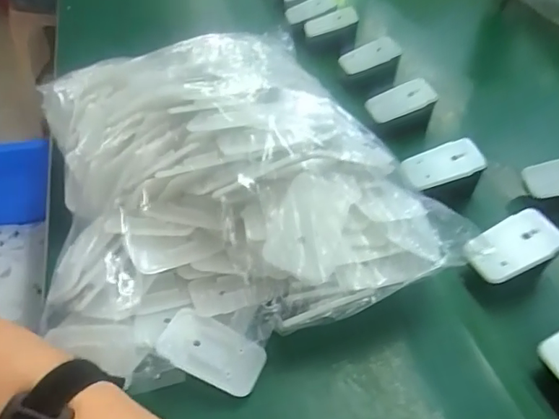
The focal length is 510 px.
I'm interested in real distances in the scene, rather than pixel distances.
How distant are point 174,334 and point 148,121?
0.169 metres

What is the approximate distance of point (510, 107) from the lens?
0.774m

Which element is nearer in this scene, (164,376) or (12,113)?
(164,376)

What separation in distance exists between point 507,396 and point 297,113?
23.9cm

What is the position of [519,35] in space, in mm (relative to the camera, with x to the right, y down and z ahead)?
(352, -256, 752)

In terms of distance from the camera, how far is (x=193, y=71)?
0.421m

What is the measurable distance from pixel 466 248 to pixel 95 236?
267 millimetres

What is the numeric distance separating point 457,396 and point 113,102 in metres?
0.343

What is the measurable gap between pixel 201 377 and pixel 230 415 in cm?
3.0

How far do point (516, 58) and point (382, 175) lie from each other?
1.647 feet

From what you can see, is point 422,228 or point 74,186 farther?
point 74,186

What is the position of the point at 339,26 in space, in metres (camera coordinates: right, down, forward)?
(0.075, -0.232, 0.649)

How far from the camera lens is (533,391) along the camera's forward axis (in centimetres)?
34.5

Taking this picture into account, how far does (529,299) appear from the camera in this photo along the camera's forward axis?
39.6cm

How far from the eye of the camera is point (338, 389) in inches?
13.35

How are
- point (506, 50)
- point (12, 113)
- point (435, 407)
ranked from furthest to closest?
1. point (12, 113)
2. point (506, 50)
3. point (435, 407)

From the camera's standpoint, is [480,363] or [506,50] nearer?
[480,363]

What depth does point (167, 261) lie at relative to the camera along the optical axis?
0.365 m

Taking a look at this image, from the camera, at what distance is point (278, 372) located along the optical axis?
1.141 ft

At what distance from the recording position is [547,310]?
39.2 centimetres

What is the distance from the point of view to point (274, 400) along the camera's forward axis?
0.334 m

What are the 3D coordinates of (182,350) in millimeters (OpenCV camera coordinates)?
(-65, 94, 343)

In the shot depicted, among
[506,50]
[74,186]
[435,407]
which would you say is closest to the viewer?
[435,407]
